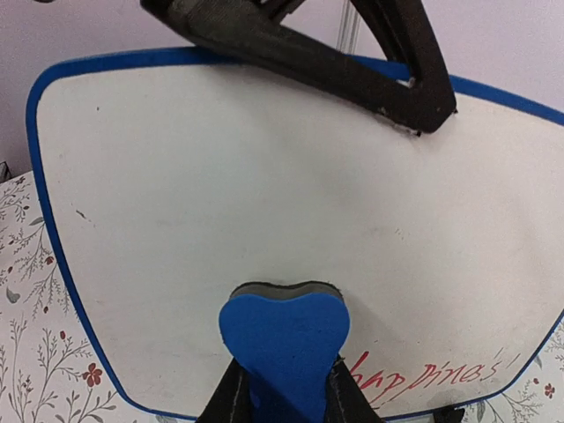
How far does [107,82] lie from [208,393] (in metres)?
0.15

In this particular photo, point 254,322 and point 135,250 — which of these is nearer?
point 254,322

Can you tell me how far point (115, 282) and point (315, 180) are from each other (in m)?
0.09

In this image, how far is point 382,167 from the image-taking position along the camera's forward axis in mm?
90

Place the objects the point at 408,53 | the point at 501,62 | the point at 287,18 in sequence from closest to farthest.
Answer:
the point at 408,53
the point at 501,62
the point at 287,18

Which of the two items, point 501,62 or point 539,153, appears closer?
point 539,153

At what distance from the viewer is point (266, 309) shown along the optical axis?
77 mm

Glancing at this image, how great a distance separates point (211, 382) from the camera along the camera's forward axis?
13.5 centimetres

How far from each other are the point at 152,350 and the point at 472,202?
0.503 feet

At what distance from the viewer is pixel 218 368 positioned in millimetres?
129

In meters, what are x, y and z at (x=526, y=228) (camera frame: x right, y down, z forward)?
(0.106, 0.008, 0.101)

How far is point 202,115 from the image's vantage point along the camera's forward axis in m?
0.08

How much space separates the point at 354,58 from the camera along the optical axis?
0.07m

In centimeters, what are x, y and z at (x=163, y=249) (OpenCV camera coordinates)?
(-4.3, 1.4, 10.2)

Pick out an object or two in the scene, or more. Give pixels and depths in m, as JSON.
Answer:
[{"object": "board", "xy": [221, 203], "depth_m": 0.095}, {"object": "eraser", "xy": [284, 338], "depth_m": 0.078}]

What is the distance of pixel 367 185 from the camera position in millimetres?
93

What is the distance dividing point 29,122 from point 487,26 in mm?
558

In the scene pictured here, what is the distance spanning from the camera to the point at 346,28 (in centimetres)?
57.5
